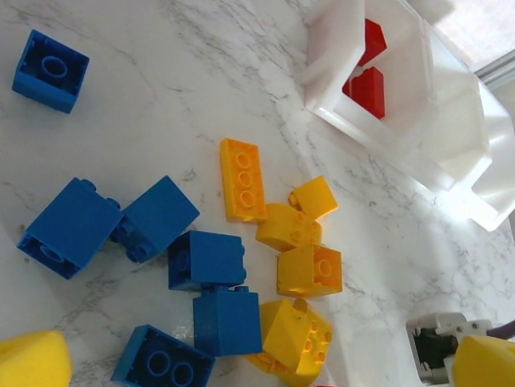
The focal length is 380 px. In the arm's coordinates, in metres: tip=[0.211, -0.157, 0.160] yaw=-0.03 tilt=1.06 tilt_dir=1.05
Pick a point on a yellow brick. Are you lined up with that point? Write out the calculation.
Yellow brick: at (313, 198)
Spot straight below the gripper: (83, 363)
Offset right in the image ≈ 0.159 m
Offset up in the image ≈ 0.139 m
Image right, in the arm's axes = (cos(yaw), sin(yaw)) = (cos(-0.03), sin(-0.03)) = (1.000, -0.030)
Image up, in the arm's axes = (-sin(yaw), cos(yaw)) = (0.030, 1.000)
Move = offset right · image right + offset up · image up = 0.159 · (1.000, -0.030) + 0.139 · (0.030, 1.000) = (0.163, 0.134) m
Goal = tip + move = (0.211, -0.157) + (0.163, 0.134) = (0.374, -0.023) m
Length of the move = √(0.163² + 0.134²) = 0.211 m
Lined up (within 0.02 m)? 0.211 ≥ 0.02, so no
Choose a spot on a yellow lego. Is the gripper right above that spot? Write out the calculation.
Yellow lego: at (244, 195)
Spot straight below the gripper: (83, 363)
Offset right in the image ≈ 0.096 m
Offset up in the image ≈ 0.127 m
Image right, in the arm's axes = (cos(yaw), sin(yaw)) = (cos(-0.03), sin(-0.03)) = (1.000, -0.030)
Image up, in the arm's axes = (-sin(yaw), cos(yaw)) = (0.030, 1.000)
Move = offset right · image right + offset up · image up = 0.096 · (1.000, -0.030) + 0.127 · (0.030, 1.000) = (0.100, 0.124) m
Goal = tip + move = (0.211, -0.157) + (0.100, 0.124) = (0.311, -0.033) m
Length of the move = √(0.100² + 0.124²) = 0.159 m
Lined up (within 0.02 m)? 0.159 ≥ 0.02, so no
